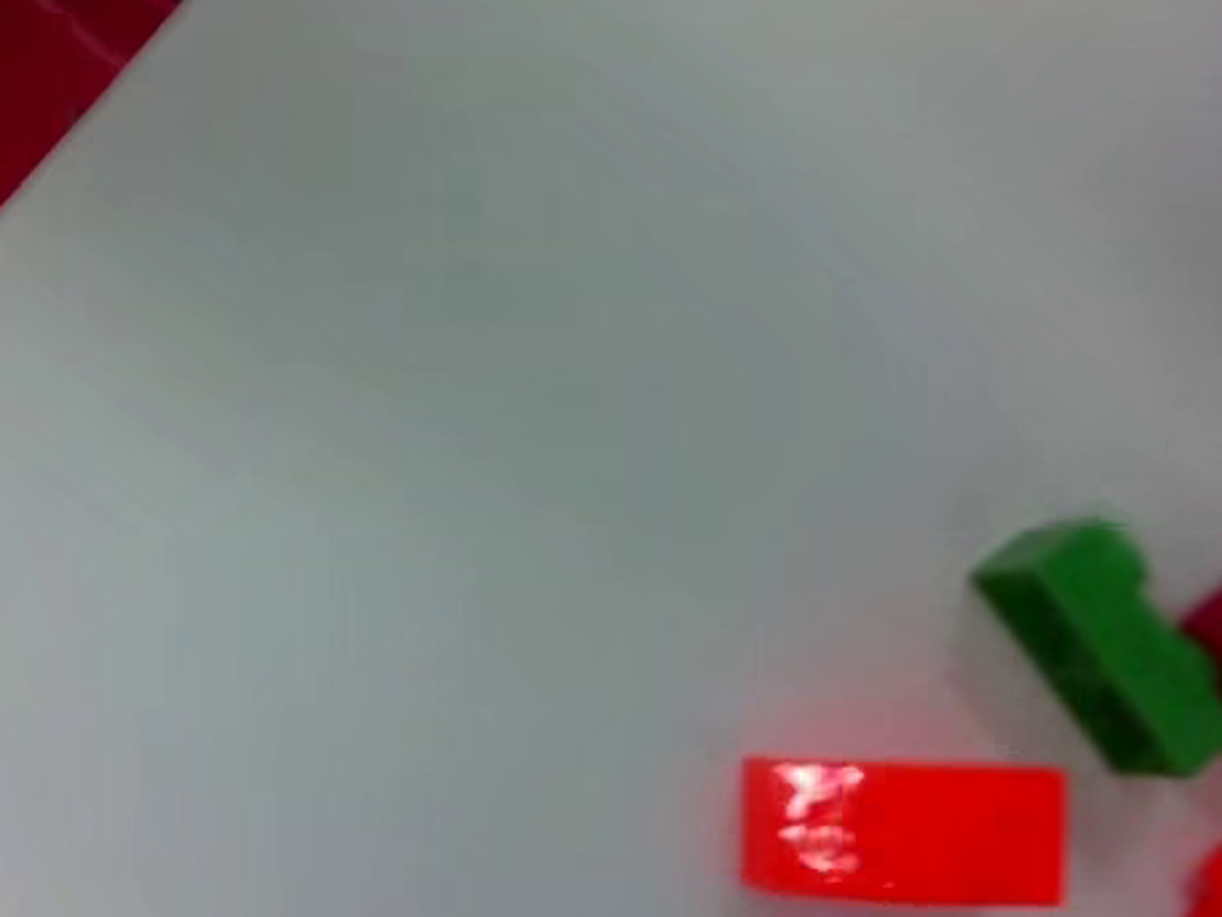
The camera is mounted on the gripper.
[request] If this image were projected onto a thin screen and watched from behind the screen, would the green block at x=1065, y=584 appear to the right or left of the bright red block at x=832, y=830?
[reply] left
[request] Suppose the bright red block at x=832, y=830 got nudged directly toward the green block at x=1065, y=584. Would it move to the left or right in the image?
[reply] right
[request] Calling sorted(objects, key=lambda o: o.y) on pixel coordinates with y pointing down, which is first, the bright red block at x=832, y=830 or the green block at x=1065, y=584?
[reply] the green block
